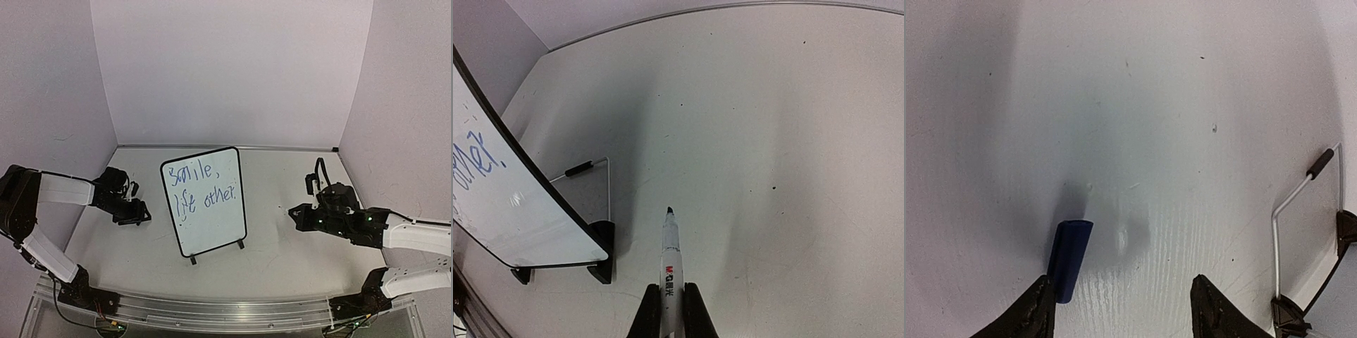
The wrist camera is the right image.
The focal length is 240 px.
What horizontal-and-vertical displacement aligns the gripper with the blue cap at (1070, 258)? The offset is 2.5 cm to the left and 0.6 cm up.
If we only count the gripper's forward direction, how far is the blue cap at (1070, 258) from the fingertips? 1.0 cm more.
